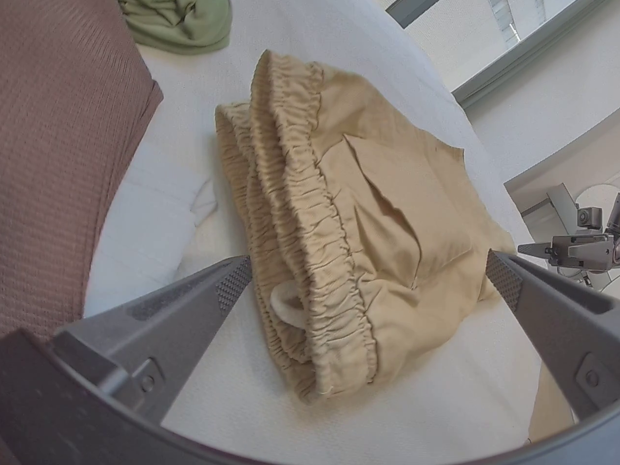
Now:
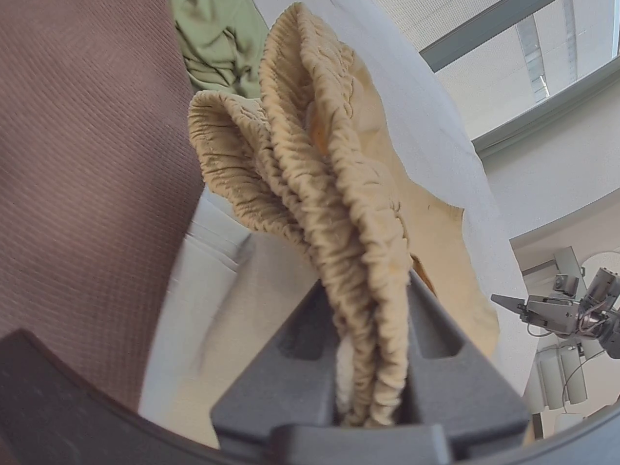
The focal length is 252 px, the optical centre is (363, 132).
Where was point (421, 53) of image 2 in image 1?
[388, 11]
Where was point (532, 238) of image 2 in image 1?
[524, 180]
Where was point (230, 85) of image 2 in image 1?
[174, 26]
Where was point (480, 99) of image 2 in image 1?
[452, 52]
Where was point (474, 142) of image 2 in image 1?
[453, 93]
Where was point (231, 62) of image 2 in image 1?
[173, 1]
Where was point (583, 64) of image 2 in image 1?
[550, 5]
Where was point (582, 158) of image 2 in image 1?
[561, 97]
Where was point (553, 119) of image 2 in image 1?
[527, 62]
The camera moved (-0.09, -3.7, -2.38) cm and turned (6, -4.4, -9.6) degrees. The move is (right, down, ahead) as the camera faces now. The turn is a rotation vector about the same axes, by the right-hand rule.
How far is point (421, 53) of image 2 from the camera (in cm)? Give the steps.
In image 1: (388, 11)
Lens distortion: too large to triangulate
Depth ~ 154.4 cm
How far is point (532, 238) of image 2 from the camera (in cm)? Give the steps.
In image 1: (524, 180)
Lens distortion: too large to triangulate
Depth ~ 183.7 cm
